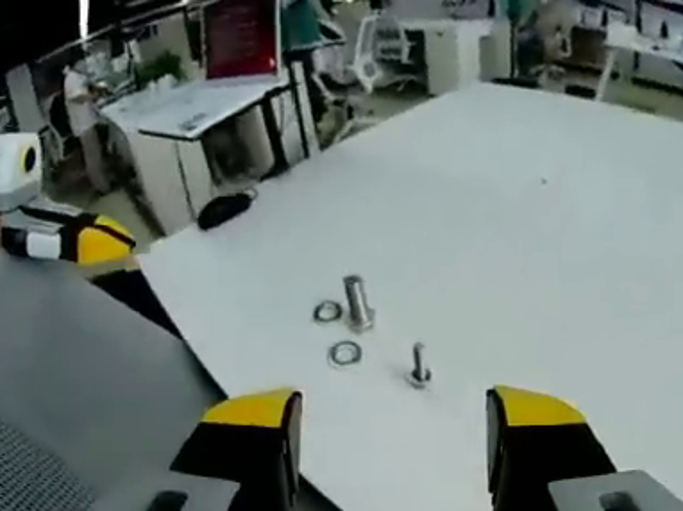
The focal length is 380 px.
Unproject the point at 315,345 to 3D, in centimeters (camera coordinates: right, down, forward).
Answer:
(-3.0, 10.2, 41.8)

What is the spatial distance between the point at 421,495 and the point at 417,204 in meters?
0.451

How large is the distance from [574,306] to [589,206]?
0.761ft

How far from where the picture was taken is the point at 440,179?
26.01 inches

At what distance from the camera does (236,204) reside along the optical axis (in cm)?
69.6

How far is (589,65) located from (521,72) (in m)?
1.285

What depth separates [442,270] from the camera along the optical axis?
1.547 ft

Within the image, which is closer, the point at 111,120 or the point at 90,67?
the point at 111,120

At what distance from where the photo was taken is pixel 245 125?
250.2 cm

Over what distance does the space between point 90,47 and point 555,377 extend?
18.394 feet

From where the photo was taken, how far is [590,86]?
3230mm

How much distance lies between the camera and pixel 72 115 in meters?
2.853

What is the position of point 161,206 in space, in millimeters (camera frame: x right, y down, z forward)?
(-1201, -305, 2305)

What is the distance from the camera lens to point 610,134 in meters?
0.701

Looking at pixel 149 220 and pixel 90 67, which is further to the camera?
pixel 90 67

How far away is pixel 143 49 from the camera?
3.529 m

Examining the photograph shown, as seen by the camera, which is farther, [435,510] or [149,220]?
[149,220]

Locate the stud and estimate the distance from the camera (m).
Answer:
(356, 304), 0.403 m
